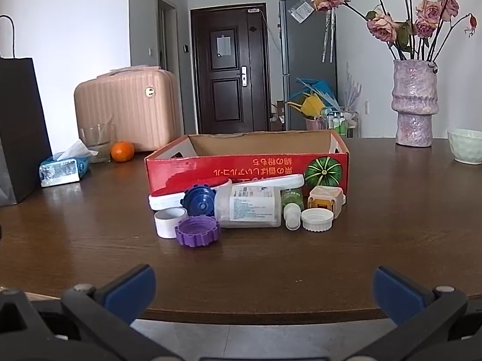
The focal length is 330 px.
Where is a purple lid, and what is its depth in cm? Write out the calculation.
Location: (201, 230)
Endpoints: (176, 234), (219, 228)
Size in pixels = √((219 − 176)² + (234 − 228)²) = 43 px
Physical size ≈ 5.3 cm
Distance from the camera = focal length × physical size / size in pixels = 330 × 5.3 / 43 = 40.7 cm
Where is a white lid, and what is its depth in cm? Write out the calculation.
Location: (318, 218)
Endpoints: (301, 219), (333, 219)
Size in pixels = 333 − 301 = 32 px
Physical size ≈ 4.1 cm
Distance from the camera = focal length × physical size / size in pixels = 330 × 4.1 / 32 = 42.3 cm
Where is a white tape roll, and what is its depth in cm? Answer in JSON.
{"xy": [168, 218], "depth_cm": 41.4}
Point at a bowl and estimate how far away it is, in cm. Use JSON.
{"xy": [470, 147], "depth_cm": 66.3}
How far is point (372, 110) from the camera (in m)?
2.095
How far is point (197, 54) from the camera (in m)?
4.883
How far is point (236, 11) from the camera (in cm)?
465.8
